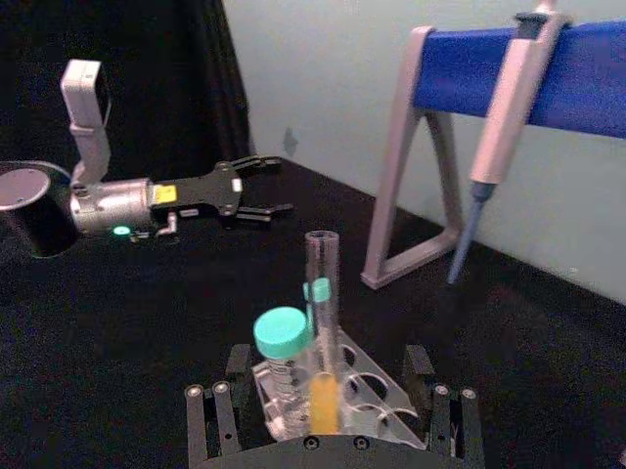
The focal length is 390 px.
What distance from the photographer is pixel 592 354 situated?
1.126 ft

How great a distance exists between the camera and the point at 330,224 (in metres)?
0.616

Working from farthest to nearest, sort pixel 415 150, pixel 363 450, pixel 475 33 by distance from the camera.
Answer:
pixel 415 150
pixel 475 33
pixel 363 450

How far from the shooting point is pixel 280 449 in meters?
0.100

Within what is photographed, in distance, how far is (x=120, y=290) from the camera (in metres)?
0.515

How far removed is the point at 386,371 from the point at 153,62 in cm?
87.2

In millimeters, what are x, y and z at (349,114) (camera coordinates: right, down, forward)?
(68, -210, 673)

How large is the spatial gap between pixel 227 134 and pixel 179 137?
121 millimetres

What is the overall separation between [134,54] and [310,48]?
44.1 cm

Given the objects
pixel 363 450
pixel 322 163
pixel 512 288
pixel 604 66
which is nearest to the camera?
pixel 363 450

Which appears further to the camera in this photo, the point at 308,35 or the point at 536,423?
the point at 308,35

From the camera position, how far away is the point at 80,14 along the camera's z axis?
790 mm

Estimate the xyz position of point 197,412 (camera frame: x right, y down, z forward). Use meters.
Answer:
(-0.038, 0.060, 0.129)

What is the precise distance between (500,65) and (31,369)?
533mm

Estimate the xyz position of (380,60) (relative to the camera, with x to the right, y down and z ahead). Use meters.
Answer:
(0.103, -0.257, 0.564)

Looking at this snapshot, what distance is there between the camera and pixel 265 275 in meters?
0.510

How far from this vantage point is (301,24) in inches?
27.07

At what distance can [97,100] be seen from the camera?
0.308m

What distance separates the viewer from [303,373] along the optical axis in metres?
0.243

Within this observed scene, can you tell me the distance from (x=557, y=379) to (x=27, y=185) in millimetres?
523

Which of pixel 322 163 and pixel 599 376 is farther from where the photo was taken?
pixel 322 163

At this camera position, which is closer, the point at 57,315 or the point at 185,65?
the point at 57,315

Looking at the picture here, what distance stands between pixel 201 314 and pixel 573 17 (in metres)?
0.481
